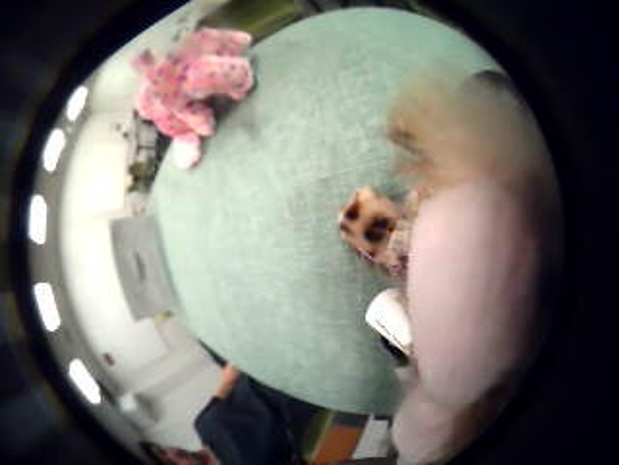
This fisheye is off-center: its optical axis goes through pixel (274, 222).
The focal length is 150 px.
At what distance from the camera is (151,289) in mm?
356

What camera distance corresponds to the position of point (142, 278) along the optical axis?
34.3cm

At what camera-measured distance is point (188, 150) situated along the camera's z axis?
16.2 cm

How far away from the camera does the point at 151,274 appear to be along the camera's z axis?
369 millimetres
